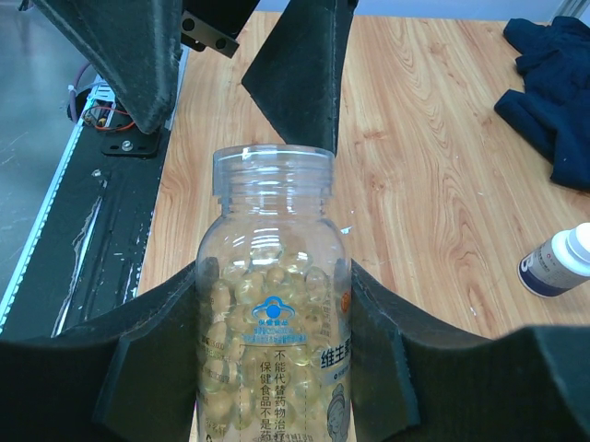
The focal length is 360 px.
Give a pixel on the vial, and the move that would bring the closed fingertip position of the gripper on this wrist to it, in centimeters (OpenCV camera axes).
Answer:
(272, 212), offset (0.1, -2.1, -4.7)

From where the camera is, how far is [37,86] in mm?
518

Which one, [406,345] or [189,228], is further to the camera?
[189,228]

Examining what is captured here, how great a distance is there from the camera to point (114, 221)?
1.343 feet

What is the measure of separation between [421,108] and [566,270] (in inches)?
12.09

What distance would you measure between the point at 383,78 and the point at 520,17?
39.0 centimetres

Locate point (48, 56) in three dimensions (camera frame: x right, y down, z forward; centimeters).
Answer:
(-38.2, -25.4, 55.5)

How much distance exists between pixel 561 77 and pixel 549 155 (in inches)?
6.10

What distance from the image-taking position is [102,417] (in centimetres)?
6.3

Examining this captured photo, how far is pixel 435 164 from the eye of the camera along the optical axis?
0.49m

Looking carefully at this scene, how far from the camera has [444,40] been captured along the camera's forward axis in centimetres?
65.3

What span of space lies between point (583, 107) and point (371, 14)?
403 millimetres

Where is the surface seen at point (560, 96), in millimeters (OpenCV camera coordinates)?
(411, -189, 545)

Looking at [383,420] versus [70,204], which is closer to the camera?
[383,420]

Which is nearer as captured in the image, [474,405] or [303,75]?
[474,405]

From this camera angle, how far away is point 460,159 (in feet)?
1.62

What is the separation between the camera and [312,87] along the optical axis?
15.8cm

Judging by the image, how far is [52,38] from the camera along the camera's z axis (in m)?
0.58
